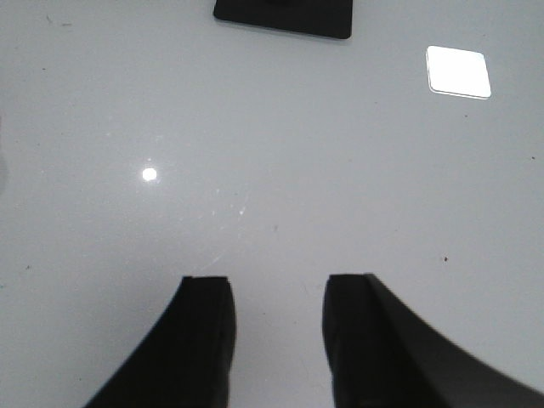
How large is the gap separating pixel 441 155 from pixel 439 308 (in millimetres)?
157

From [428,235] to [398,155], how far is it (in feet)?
0.283

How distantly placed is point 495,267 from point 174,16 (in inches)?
16.78

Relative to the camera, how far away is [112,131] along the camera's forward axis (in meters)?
0.403

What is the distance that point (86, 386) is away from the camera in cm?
29.6

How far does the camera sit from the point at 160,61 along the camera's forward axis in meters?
0.452

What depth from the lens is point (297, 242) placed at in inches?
14.27

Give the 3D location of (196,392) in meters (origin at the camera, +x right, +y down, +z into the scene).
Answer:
(-0.012, 0.034, 0.072)

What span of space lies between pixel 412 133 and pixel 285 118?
0.435 feet

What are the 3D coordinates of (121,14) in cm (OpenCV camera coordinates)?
(-16.9, -20.6, 48.2)

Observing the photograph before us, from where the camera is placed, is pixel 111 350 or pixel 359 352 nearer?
pixel 359 352

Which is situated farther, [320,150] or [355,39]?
[355,39]

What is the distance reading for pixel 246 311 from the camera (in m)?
0.330

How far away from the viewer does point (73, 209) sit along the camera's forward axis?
360 millimetres

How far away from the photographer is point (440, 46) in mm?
504

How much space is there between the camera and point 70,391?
0.963 ft

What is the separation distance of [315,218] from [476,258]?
14.4 cm

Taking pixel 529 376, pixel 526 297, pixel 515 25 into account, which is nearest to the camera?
pixel 529 376

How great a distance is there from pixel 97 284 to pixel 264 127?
21.1 centimetres

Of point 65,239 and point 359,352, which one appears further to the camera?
point 65,239

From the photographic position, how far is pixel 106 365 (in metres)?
0.304

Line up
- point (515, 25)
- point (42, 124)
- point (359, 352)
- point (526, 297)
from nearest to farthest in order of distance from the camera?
point (359, 352), point (526, 297), point (42, 124), point (515, 25)

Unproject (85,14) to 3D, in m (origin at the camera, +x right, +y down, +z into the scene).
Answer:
(-0.208, -0.203, 0.477)
